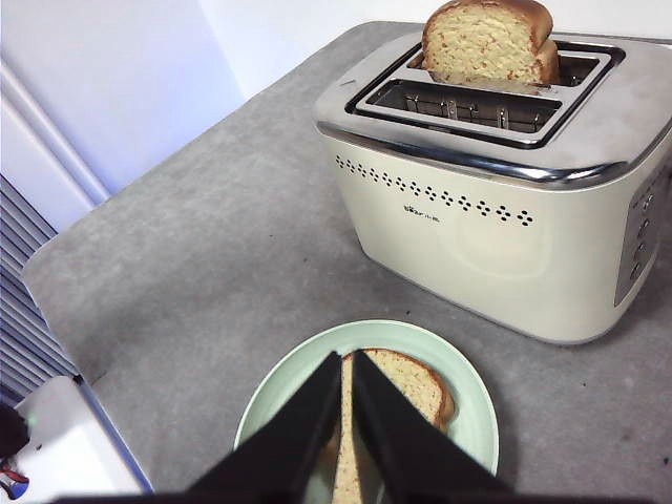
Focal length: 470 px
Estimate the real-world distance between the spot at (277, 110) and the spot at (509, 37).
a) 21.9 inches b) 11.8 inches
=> a) 21.9 inches
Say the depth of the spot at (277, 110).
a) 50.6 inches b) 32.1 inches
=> b) 32.1 inches
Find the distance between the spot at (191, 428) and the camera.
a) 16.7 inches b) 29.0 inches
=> a) 16.7 inches
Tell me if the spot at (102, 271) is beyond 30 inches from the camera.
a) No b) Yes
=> a) No
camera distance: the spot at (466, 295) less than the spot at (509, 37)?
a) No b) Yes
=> a) No
